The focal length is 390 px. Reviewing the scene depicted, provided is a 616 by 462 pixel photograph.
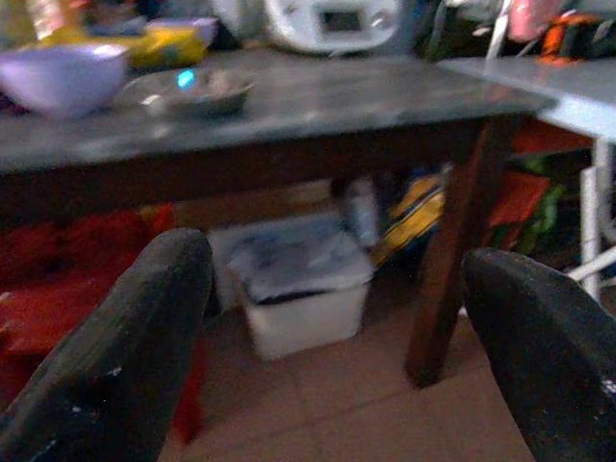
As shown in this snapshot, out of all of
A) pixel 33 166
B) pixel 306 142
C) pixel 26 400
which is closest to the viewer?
pixel 26 400

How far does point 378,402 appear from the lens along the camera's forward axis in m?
0.93

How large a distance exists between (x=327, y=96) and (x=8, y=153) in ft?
1.25

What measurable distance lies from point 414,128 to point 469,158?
5.49 inches

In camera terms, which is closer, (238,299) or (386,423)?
(386,423)

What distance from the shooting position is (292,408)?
0.92m

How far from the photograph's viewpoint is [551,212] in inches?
46.90

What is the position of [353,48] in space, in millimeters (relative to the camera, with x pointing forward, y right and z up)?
(835, 87, 392)

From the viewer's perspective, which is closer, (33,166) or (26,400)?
(26,400)

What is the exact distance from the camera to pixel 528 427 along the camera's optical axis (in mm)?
74

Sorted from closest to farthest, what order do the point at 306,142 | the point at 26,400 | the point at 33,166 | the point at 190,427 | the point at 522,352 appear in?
the point at 26,400
the point at 522,352
the point at 33,166
the point at 306,142
the point at 190,427

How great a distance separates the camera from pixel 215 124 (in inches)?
17.88

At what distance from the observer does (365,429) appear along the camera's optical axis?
0.88 m

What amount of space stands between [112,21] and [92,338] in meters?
0.95

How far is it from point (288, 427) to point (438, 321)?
416mm

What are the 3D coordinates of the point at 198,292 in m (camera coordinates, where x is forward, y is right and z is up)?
(0.090, -0.026, -0.014)

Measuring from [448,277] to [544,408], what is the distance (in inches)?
28.75

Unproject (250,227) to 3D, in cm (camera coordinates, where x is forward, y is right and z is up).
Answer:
(104.1, -16.7, 0.8)

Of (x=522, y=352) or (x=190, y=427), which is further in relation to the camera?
(x=190, y=427)

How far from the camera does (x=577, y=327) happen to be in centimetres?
6.6

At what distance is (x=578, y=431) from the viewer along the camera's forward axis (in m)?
0.06

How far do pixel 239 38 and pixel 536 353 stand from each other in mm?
1041

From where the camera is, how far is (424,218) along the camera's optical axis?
38.93 inches
